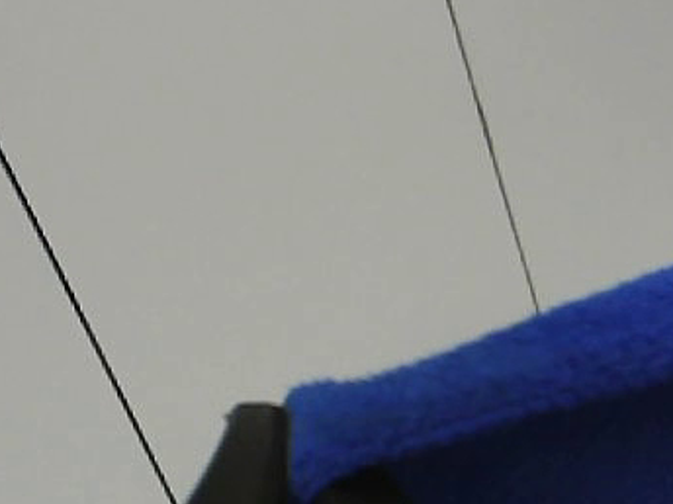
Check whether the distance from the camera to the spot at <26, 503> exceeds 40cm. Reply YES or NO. YES.
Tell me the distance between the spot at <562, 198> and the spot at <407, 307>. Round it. 18cm.
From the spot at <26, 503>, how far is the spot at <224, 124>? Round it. 37cm.
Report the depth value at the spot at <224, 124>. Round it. 79cm.
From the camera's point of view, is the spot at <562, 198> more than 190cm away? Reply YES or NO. NO.
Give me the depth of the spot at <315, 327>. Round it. 88cm.
